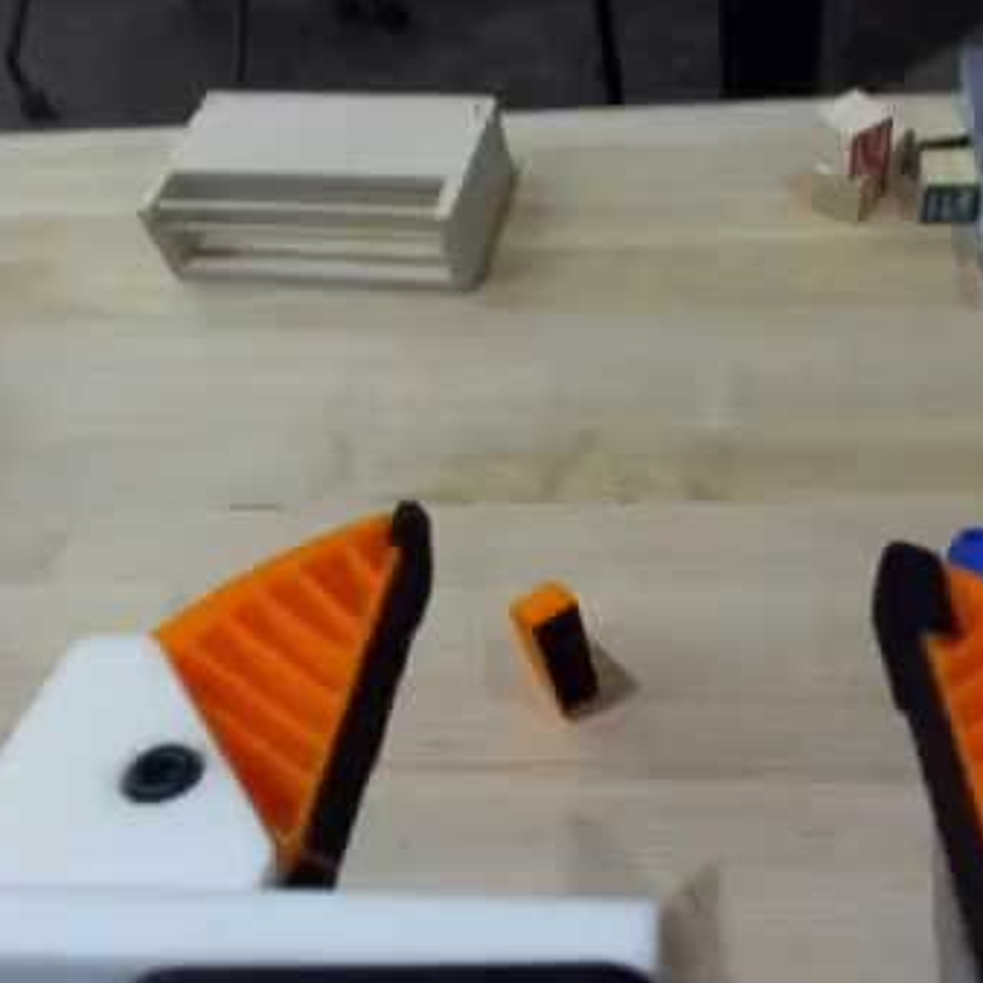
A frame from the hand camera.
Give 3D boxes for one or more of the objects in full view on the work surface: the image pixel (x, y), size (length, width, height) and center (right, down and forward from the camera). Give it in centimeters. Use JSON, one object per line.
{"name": "orange and black block", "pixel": [548, 620], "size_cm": [2.4, 1.7, 8.7], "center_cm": [2.7, 6.5, 41.9]}

